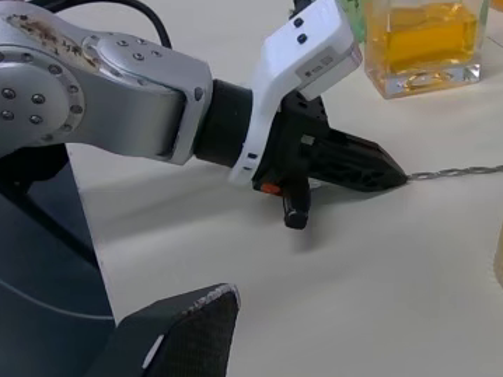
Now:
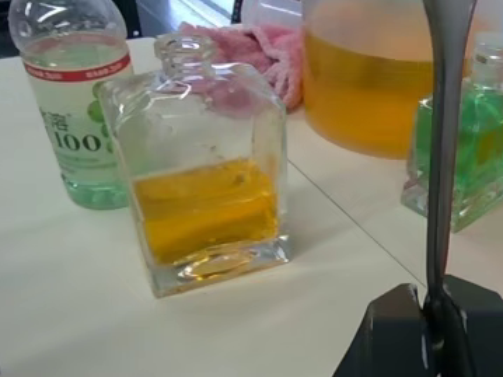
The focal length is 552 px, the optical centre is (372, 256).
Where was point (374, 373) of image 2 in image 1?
on the gripper
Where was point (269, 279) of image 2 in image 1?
[464, 93]
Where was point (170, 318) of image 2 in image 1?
[399, 109]
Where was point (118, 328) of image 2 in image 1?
[365, 113]
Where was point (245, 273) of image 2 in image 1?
[446, 88]
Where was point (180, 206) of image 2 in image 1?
[413, 24]
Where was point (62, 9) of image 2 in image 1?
out of view
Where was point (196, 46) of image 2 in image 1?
out of view
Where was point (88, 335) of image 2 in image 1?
[346, 115]
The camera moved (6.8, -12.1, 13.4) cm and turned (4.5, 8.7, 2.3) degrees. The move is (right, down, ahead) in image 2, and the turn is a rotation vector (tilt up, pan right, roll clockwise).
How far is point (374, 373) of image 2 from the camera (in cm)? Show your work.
In image 1: it moves with the camera, so can't triangulate
Depth by eye: about 6.8 cm
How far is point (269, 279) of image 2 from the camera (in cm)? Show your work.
In image 1: (464, 93)
Lens distortion: small
With the camera's turn undone = (464, 93) rotated by (-4.5, -8.7, -2.3) degrees = (373, 139)
Shift in y = 139 - 279 = -140 px
Pixels from centre = 139 - 256 = -117 px
Depth = (focal length * move down - pixels from centre * move ahead) / shift = (552 * (-12.1) - (-117) * 13.4) / (-140) = (-6679.2 - (-1567.8)) / (-140) = -5111.4 / (-140) = 36.5 cm
